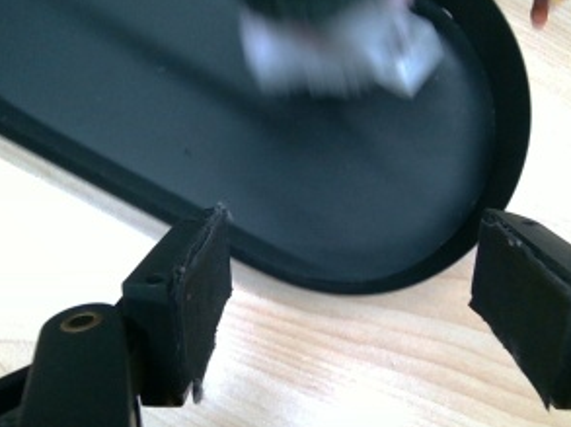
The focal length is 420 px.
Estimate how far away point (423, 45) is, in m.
0.205
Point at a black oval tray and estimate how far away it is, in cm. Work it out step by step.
Pixel: (100, 73)
Opposite edges: (12, 140), (527, 140)
Size in the image = 527 - 12 = 515 px
True size: about 23.7 cm
Depth = focal length * true size / size in the image = 420 * 23.7 / 515 = 19.3 cm
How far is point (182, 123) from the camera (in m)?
0.198
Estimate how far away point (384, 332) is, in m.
0.207
